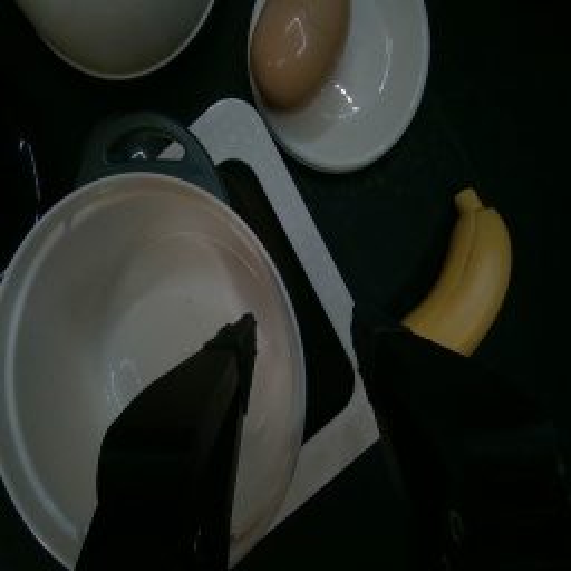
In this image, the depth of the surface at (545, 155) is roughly 205 mm.
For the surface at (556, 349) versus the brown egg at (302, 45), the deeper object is the surface at (556, 349).
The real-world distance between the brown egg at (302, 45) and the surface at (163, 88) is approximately 91 mm.
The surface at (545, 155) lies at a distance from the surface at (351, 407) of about 160 mm.
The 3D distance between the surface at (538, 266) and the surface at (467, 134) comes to 73 mm.
